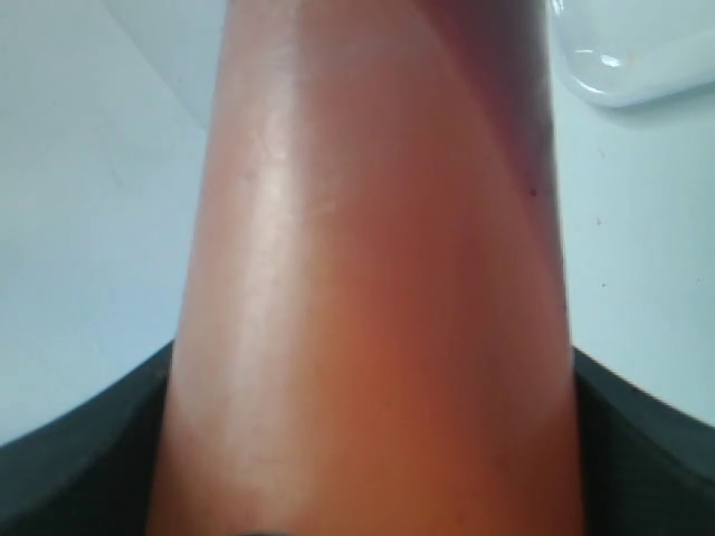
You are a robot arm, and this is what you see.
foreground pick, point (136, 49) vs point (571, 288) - Point (571, 288).
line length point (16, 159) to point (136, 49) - 13.0 cm.
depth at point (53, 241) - 41.8 cm.
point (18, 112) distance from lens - 41.0 cm.
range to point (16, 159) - 40.9 cm.
